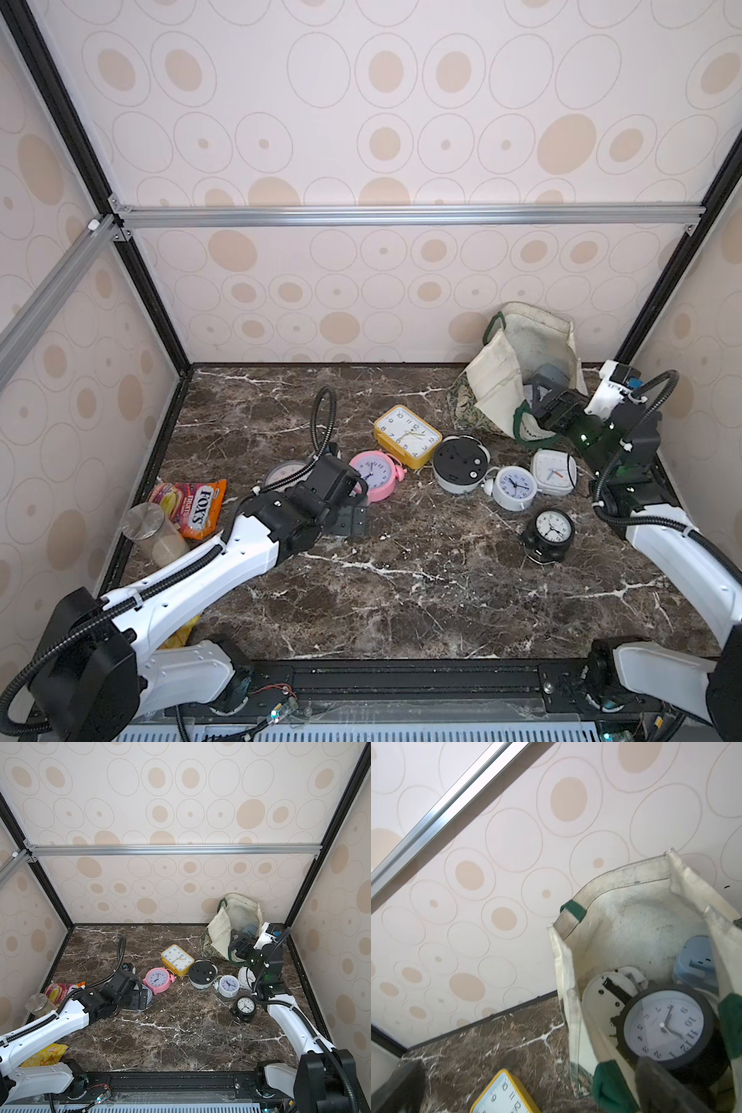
the white clock located at (610, 988) separation from fingertips: 287mm
forward gap from the gripper tips along the tool axis to the canvas bag located at (631, 921): 332mm
the canvas bag located at (631, 921) sideways distance from gripper: right by 185mm
Euclidean distance to the pale blue clock located at (697, 961) from fingertips: 333mm
